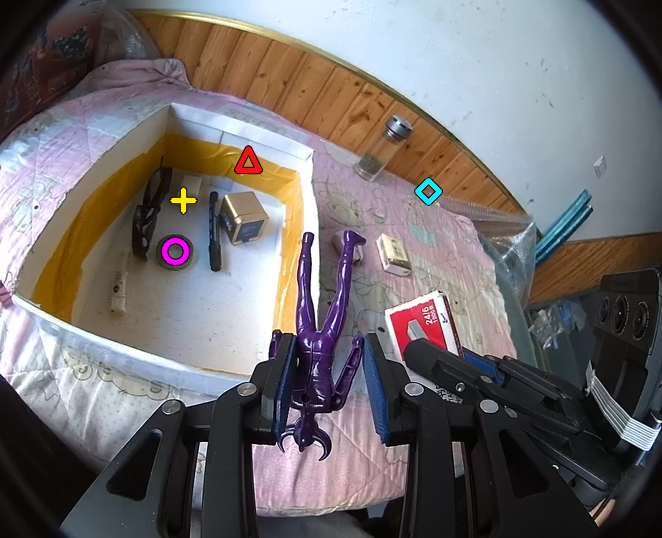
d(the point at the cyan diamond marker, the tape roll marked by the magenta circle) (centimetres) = 80.1
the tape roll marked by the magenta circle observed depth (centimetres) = 26.8
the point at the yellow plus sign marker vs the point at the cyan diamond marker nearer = point at the yellow plus sign marker
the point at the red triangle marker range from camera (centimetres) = 32.4
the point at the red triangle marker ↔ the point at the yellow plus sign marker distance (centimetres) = 10.8
